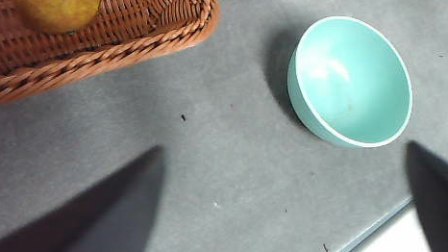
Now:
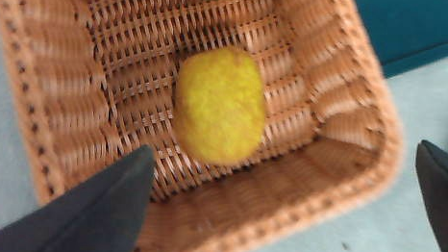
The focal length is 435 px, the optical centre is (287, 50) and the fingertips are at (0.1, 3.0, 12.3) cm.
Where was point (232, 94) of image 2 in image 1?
out of view
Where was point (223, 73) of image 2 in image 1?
out of view
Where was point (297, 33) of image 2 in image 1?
out of view
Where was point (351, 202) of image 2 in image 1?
[176, 46]
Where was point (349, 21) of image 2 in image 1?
out of view
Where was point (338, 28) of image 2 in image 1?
out of view
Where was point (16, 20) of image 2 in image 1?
out of view
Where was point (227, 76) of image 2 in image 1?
out of view
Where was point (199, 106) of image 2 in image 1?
out of view
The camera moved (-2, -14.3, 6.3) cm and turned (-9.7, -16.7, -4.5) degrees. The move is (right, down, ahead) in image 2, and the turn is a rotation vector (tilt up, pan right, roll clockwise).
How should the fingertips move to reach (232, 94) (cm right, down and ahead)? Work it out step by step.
Same point in image 1: out of view, so can't triangulate
Estimated depth: about 25.0 cm
Right of the camera = (x - centre x) * depth / focal length = (232 - 287) * 25.0 / 435 = -3.2 cm
Down from the camera = (y - centre y) * depth / focal length = (94 - 50) * 25.0 / 435 = 2.5 cm
From the fingertips = (right, down, depth) - fingertips = (-3.2, 2.5, 25.0) - (0.1, 3.0, 12.3) = (-3.3, -0.5, 12.7) cm
Would closing now pinch that exact spot? no
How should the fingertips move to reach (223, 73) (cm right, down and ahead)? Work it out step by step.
Same point in image 1: out of view, so can't triangulate
Estimated depth: about 25.1 cm
Right of the camera = (x - centre x) * depth / focal length = (223 - 287) * 25.1 / 435 = -3.7 cm
Down from the camera = (y - centre y) * depth / focal length = (73 - 50) * 25.1 / 435 = 1.3 cm
From the fingertips = (right, down, depth) - fingertips = (-3.7, 1.3, 25.1) - (0.1, 3.0, 12.3) = (-3.8, -1.7, 12.8) cm
Would closing now pinch that exact spot? no
